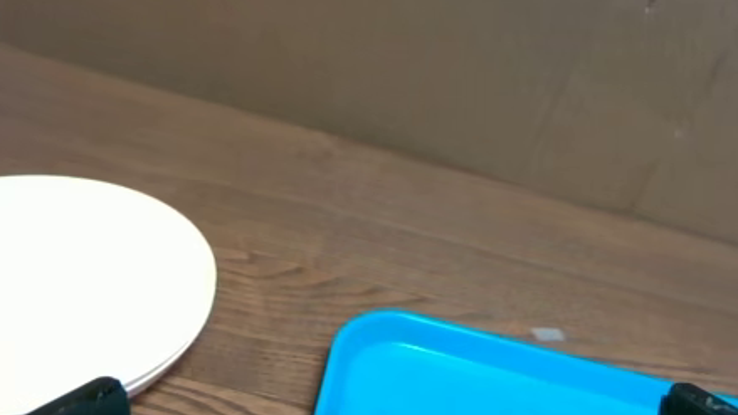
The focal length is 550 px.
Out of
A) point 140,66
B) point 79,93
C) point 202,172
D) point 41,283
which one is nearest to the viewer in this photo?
point 41,283

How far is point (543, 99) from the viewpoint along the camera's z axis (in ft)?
1.90

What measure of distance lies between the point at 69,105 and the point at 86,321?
29.7 cm

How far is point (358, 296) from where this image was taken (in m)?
0.39

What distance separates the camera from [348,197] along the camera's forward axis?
1.660 feet

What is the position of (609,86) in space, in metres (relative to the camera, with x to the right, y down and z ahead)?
(0.254, -0.128, 0.564)

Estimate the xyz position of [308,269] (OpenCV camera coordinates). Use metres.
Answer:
(-0.043, 0.045, 0.398)

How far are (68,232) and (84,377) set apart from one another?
12.3cm

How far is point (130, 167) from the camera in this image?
45.7cm

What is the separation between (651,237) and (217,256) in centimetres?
47.8

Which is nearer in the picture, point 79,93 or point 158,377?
point 158,377

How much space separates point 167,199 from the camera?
43.1 cm

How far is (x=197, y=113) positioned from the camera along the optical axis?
22.83 inches

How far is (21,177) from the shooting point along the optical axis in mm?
373

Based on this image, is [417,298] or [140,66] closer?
[417,298]

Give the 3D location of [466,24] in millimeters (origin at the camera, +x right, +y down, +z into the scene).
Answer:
(99, -185, 548)

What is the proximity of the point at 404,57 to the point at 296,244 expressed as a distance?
0.843ft

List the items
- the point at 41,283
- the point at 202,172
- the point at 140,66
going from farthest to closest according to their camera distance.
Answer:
the point at 140,66 > the point at 202,172 > the point at 41,283

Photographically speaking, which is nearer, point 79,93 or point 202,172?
point 202,172

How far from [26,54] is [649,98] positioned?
0.67m

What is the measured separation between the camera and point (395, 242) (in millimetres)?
460

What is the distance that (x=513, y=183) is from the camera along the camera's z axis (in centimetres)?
63.0

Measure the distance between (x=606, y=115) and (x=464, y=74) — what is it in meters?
0.16
